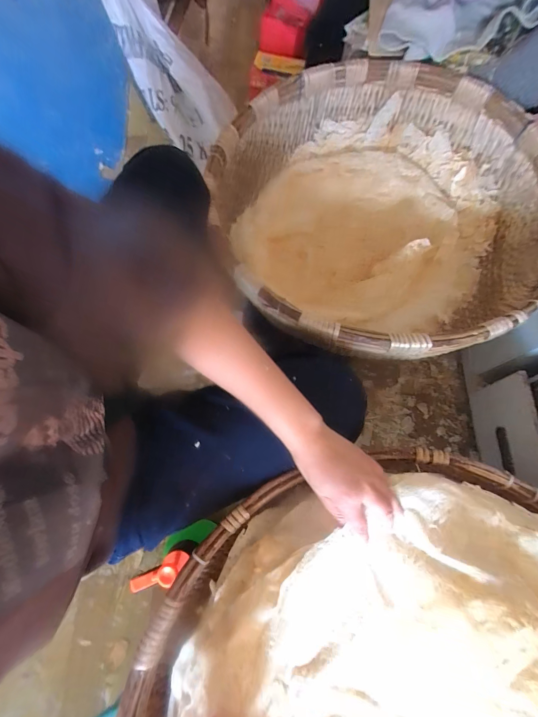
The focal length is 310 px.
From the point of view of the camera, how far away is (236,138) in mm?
750

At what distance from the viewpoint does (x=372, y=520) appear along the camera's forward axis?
35.9cm

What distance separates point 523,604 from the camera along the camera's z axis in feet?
1.089

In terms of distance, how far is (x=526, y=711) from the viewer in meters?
0.288

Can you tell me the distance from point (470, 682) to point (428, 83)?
1.079 meters

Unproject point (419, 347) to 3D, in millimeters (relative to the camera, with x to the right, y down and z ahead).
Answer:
(228, -11, 475)

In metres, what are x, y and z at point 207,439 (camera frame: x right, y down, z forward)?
(-0.085, 0.116, 0.412)

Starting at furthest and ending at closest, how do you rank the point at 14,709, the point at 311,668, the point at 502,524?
the point at 14,709 → the point at 502,524 → the point at 311,668

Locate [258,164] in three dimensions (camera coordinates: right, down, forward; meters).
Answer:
(-0.025, -0.474, 0.837)

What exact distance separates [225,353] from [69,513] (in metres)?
0.197

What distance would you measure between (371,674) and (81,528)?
14.03 inches

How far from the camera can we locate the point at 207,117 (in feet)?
3.728

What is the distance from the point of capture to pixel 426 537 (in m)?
0.359

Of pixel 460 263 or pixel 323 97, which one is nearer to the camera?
pixel 460 263

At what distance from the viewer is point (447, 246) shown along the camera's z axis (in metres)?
0.684

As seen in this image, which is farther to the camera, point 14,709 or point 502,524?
point 14,709

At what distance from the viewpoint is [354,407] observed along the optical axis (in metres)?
0.435

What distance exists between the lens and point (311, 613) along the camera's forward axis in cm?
32.4

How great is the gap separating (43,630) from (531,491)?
604 mm

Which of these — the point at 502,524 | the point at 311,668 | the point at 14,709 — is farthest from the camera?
the point at 14,709

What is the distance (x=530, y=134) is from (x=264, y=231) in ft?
1.844

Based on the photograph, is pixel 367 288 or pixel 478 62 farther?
pixel 478 62

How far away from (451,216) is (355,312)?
34.6 centimetres
